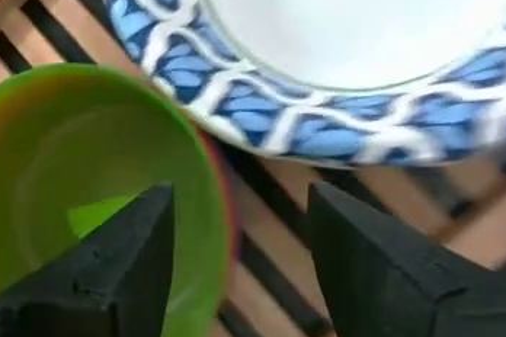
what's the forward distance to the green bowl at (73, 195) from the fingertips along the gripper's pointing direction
104 millimetres.

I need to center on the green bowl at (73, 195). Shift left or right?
The green bowl at (73, 195)? left.

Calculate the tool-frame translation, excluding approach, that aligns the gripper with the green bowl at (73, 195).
The gripper should go 71 millimetres to the left and 56 millimetres down.

